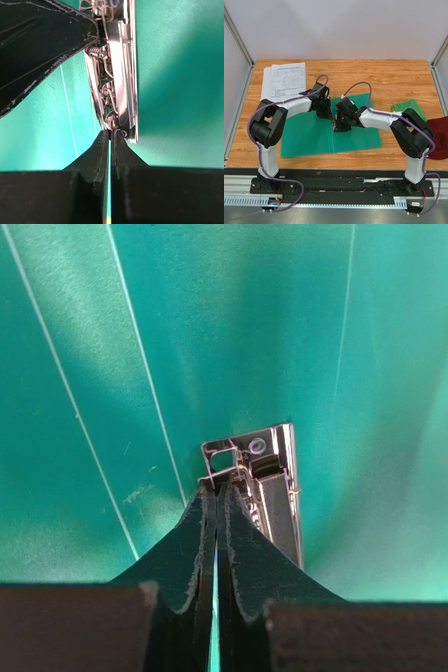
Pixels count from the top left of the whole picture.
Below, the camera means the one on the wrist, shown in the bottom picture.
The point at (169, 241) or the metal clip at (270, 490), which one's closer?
point at (169, 241)

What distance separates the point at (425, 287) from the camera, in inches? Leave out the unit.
5.6

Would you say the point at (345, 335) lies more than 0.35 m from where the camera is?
no

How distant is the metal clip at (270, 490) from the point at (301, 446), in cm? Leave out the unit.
1.8

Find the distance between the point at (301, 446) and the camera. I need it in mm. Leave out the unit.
157

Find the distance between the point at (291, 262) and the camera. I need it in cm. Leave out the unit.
12.3

